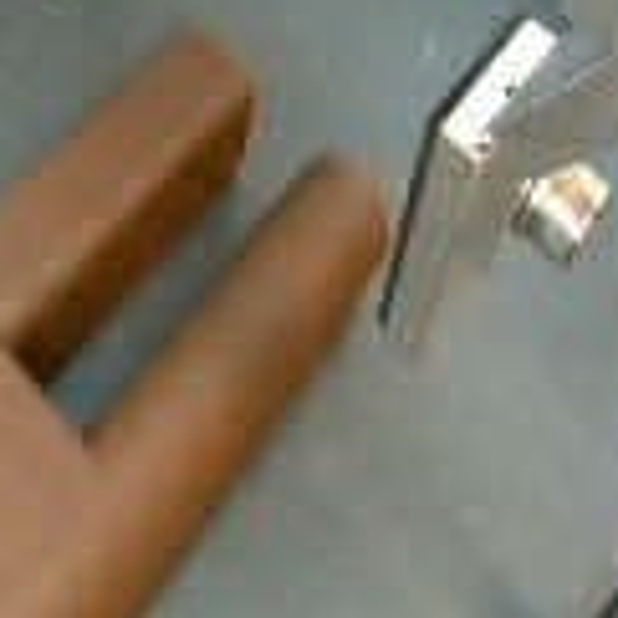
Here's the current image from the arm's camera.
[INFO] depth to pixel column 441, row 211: 4.6 inches
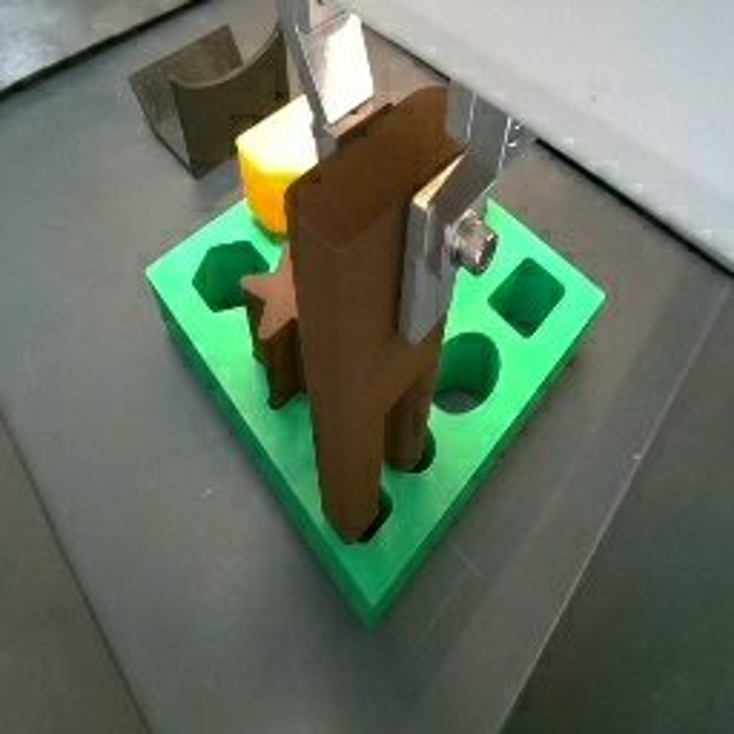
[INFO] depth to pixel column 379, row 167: 5.0 inches
